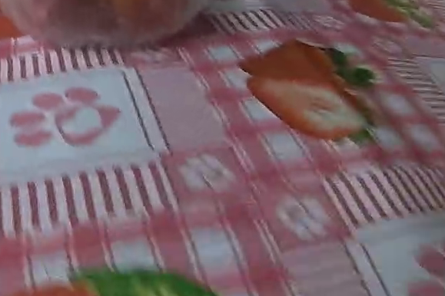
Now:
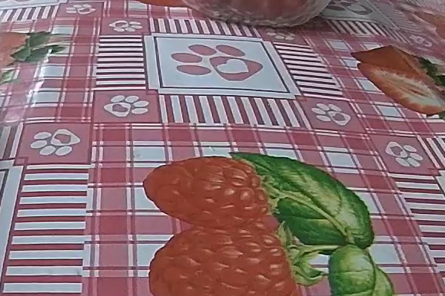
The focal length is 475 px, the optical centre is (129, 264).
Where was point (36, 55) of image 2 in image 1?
out of view
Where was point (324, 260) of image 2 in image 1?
out of view
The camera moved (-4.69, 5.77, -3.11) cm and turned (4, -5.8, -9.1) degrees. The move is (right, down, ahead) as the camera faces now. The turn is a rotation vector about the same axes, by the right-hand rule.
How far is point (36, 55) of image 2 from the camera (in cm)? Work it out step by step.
In image 1: out of view, so can't triangulate
Depth ≈ 24.5 cm
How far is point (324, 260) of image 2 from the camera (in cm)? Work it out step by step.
In image 1: out of view, so can't triangulate
Depth ≈ 15.3 cm
